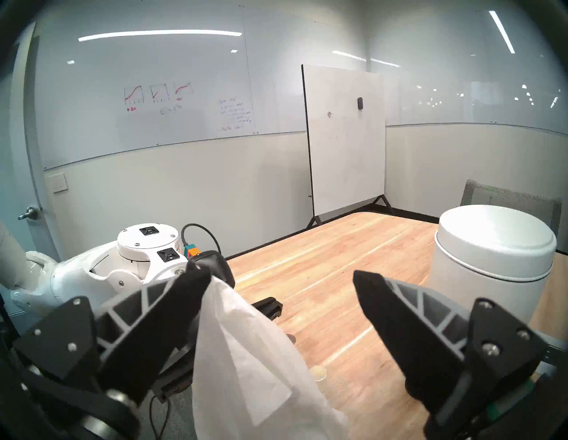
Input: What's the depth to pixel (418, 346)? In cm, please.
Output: 6.1 centimetres.
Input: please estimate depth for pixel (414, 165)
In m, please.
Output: 2.500 metres.
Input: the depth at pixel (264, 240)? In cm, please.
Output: 232.0 centimetres.
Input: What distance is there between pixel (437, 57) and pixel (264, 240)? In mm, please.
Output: 2750 millimetres.
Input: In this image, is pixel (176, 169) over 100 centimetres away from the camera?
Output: Yes.
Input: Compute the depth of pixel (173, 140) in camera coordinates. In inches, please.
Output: 65.2 inches.
